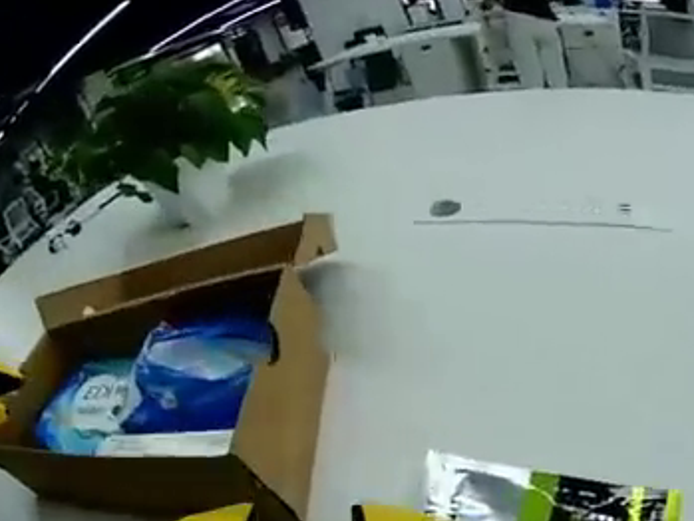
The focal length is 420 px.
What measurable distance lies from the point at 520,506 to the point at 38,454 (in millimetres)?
312

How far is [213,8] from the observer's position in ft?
16.47

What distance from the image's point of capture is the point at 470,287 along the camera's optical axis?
0.36 metres

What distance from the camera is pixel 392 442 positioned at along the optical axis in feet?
0.82

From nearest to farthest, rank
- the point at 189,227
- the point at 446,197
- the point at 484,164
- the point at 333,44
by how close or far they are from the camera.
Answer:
the point at 446,197
the point at 484,164
the point at 189,227
the point at 333,44

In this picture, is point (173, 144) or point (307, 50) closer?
point (173, 144)

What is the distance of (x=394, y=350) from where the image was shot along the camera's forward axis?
0.32 meters

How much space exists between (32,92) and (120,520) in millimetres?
6595

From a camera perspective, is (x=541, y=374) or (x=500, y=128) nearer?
(x=541, y=374)

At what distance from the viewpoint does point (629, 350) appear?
24.6 cm

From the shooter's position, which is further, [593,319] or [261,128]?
[261,128]

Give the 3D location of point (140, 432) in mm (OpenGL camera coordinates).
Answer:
(-143, -117, -248)

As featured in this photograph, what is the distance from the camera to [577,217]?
15.54 inches

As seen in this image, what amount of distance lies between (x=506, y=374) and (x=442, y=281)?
124 millimetres

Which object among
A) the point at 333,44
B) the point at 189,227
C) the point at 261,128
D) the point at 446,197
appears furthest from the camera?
the point at 333,44

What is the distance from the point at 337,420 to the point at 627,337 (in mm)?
225

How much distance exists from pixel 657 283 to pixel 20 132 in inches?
265.90

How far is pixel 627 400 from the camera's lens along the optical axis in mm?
216

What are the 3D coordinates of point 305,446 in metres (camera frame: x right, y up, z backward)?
(-0.025, -0.116, -0.244)

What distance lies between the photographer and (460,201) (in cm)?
49.0

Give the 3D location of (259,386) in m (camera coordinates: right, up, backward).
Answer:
(-0.045, -0.065, -0.206)

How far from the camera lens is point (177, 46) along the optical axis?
5221 mm

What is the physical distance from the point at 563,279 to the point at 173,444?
324 mm
